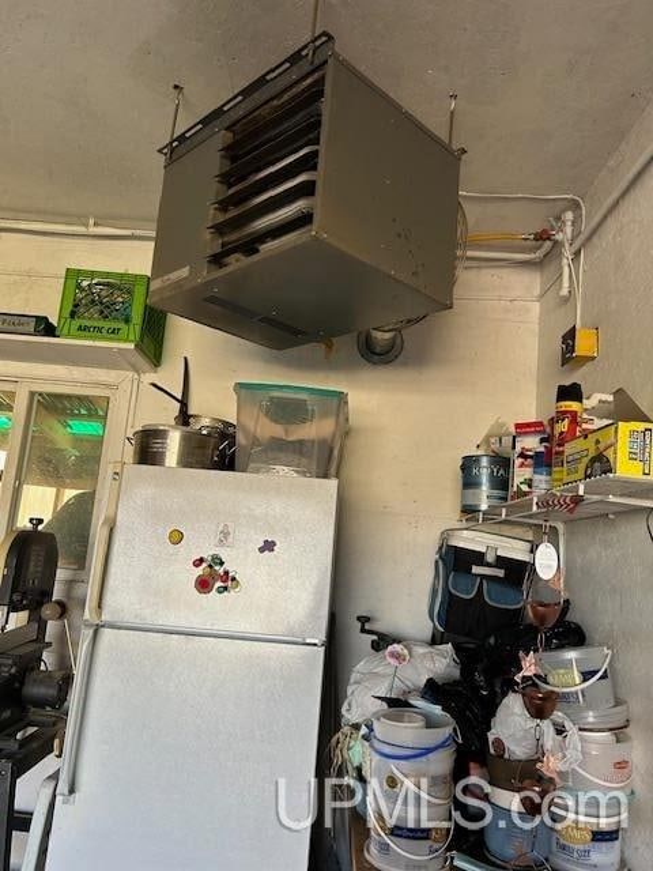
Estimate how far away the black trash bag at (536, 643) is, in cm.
195.9
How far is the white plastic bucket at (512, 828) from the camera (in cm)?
165.8
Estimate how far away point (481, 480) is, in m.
2.322
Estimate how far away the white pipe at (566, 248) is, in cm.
239.8
